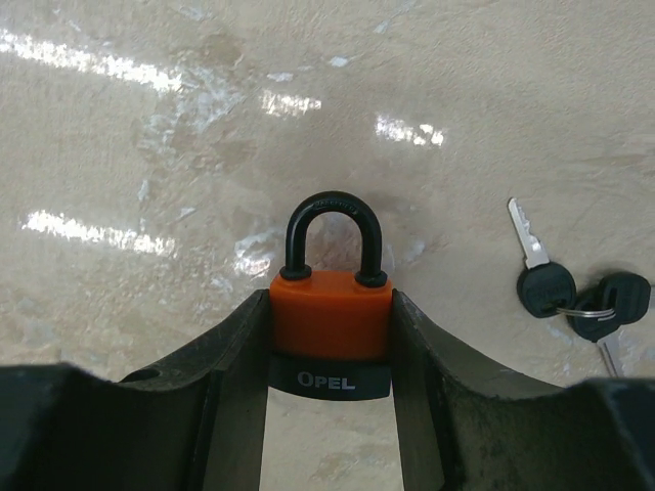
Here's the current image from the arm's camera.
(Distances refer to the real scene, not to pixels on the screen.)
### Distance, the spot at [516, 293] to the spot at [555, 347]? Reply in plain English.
The straight-line distance between the spot at [516, 293] and the spot at [555, 347] is 0.035 m.

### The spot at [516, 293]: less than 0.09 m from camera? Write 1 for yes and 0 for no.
0

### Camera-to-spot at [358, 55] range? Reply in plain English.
The z-distance from the camera to the spot at [358, 55] is 0.149 m.

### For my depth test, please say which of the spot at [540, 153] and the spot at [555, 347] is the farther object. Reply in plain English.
Of the spot at [540, 153] and the spot at [555, 347], the one sitting further away is the spot at [555, 347].

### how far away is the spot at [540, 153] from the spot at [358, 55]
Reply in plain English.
Measured in 3D, the distance from the spot at [358, 55] to the spot at [540, 153] is 0.081 m.

